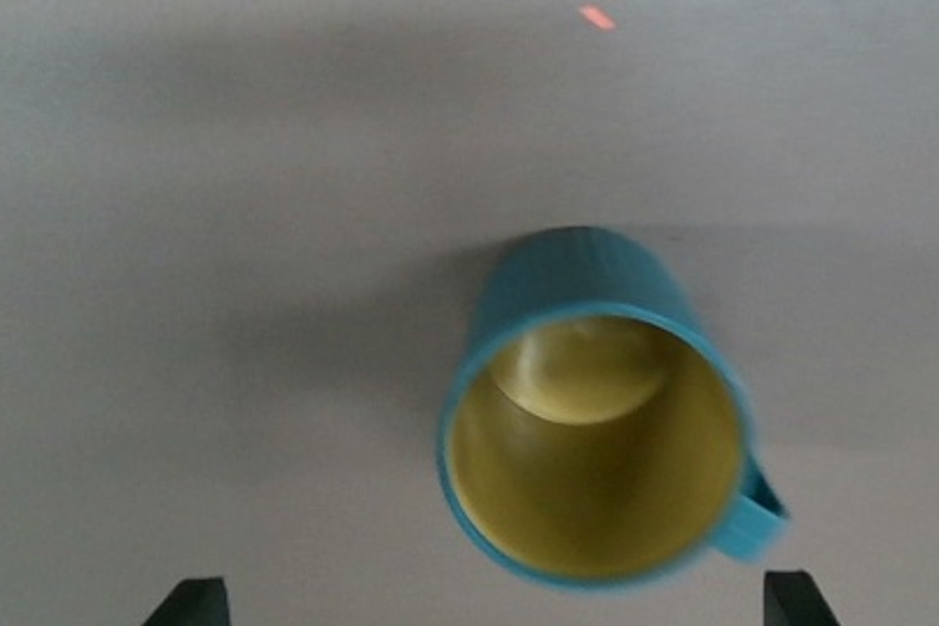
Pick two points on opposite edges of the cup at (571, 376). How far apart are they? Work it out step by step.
True size ~ 11.6 cm
Opposite edges: (524, 241), (641, 578)
Size in pixels = sqrt((641 - 524)**2 + (578 - 241)**2) = 357 px
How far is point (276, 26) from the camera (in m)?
0.30
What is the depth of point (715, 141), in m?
0.31
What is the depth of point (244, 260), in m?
0.32
